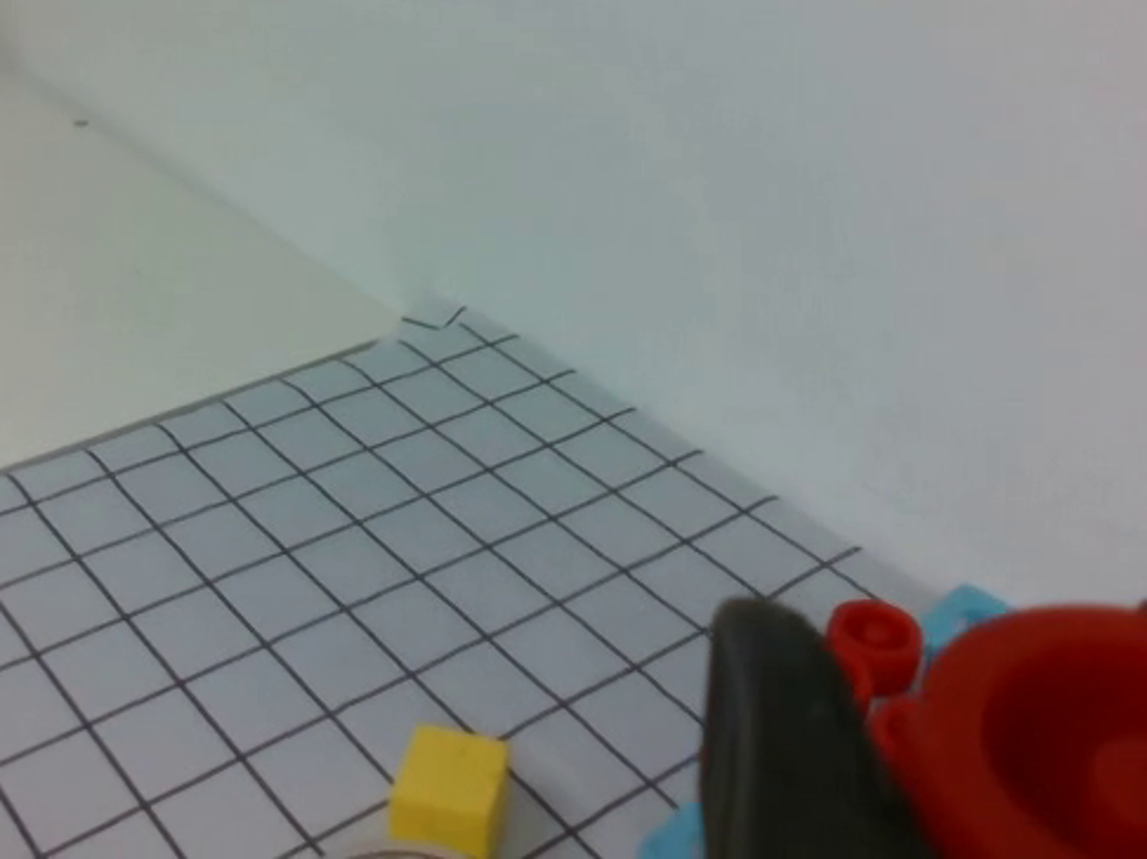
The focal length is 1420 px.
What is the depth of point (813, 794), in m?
0.08
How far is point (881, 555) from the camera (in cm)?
61.8
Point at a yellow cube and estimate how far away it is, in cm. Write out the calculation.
Pixel: (451, 782)
Endpoints: (398, 777), (503, 804)
Size in the image = √((503 − 398)² + (804 − 777)²) = 108 px
Physical size ≈ 3.4 cm
Depth = focal length × physical size ÷ size in the image = 1420 × 3.4 ÷ 108 = 44.7 cm
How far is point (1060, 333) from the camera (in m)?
0.54
